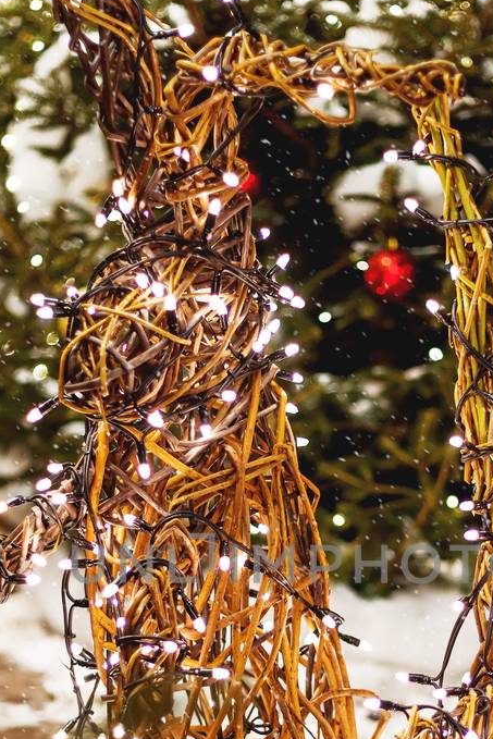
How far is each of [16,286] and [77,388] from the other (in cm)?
256

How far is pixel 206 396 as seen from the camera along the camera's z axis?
1863 mm

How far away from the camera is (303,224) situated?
4.14m

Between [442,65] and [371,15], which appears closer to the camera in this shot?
[442,65]

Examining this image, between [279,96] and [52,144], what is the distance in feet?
2.66

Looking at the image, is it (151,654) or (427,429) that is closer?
(151,654)

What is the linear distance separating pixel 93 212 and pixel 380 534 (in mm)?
1234

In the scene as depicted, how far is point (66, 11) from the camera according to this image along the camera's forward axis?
5.75 ft

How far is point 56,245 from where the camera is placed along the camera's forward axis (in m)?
4.24

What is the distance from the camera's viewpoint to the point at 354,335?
4.19m

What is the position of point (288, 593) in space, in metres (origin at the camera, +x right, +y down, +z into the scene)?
(0.05, 0.28, 1.86)

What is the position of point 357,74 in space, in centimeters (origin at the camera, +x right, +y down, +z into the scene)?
(14, -36, 190)

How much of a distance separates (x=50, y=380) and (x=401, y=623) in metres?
1.24

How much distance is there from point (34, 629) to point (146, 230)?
268 cm

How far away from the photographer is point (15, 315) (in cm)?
441

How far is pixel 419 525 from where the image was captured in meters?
3.93

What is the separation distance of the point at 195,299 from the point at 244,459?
209 millimetres

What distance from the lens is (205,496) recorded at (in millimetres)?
1867

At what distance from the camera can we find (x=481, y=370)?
6.75 feet

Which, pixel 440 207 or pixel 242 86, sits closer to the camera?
pixel 242 86

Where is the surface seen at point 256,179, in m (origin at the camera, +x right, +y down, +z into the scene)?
(0.03, -0.47, 3.80)
